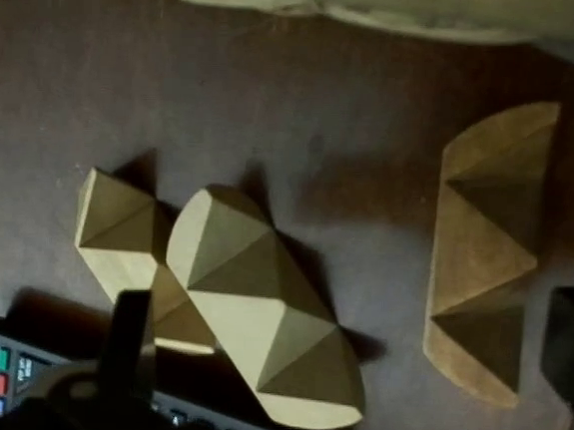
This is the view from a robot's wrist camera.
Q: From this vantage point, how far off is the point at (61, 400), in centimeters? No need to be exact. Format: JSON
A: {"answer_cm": 11}
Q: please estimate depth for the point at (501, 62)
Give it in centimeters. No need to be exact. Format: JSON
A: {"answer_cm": 19}
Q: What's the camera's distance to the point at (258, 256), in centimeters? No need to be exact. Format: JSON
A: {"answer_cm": 20}
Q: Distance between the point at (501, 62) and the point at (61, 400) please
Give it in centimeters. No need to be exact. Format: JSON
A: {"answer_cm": 13}
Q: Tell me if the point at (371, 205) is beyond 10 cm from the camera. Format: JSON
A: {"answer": true}
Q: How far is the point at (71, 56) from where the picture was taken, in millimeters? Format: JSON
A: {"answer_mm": 218}
